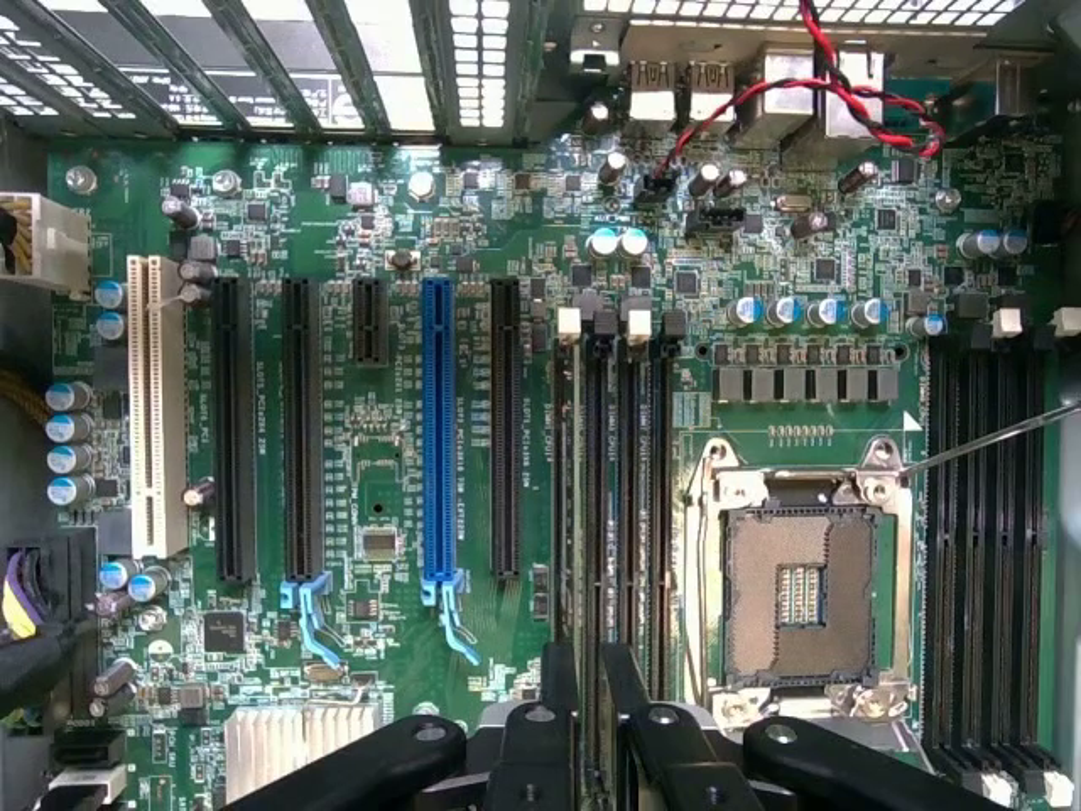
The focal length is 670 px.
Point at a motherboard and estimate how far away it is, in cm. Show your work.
Location: (418, 414)
Edges: (58, 473), (1054, 469)
Size in the image = √((1054 - 58)² + (473 - 469)²) = 996 px
Real size ≈ 31.8 cm
Depth = focal length · real size / size in the image = 670 · 31.8 / 996 = 21.4 cm
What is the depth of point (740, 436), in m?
0.215
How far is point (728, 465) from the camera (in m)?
0.215
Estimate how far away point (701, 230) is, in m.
0.209
